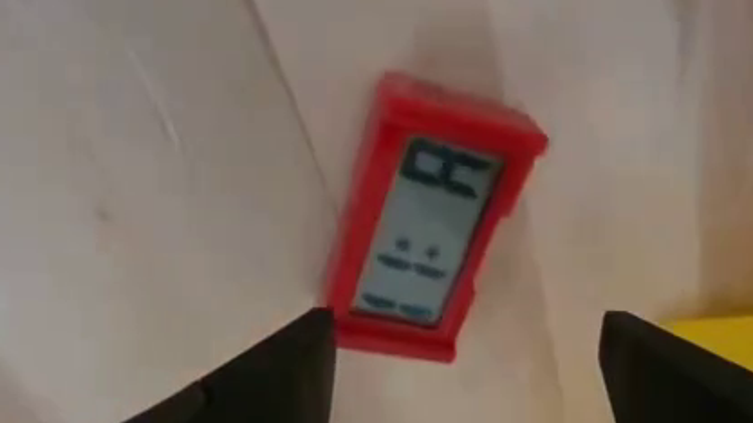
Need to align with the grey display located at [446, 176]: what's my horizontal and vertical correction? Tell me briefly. I'd say 0.004 meters to the left and 0.023 meters up.
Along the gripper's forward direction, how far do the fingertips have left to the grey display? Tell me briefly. Roughly 0.025 meters ahead of the tips.
